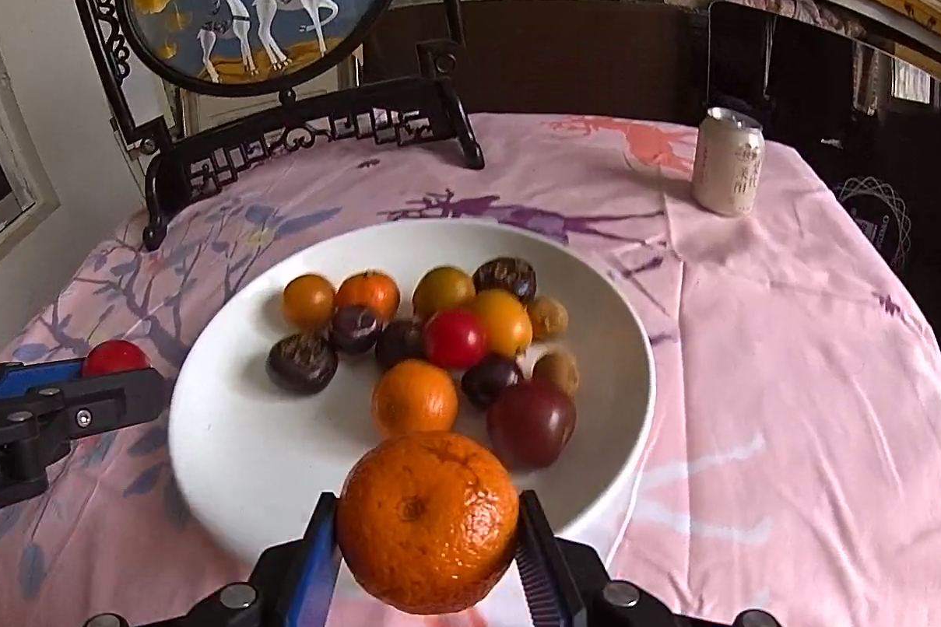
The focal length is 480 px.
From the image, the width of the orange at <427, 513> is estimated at 4.1 centimeters.
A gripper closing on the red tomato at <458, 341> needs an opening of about 3.0 centimeters.
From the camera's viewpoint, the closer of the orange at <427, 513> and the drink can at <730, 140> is the orange.
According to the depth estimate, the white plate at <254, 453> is 24.2 centimeters from the camera.
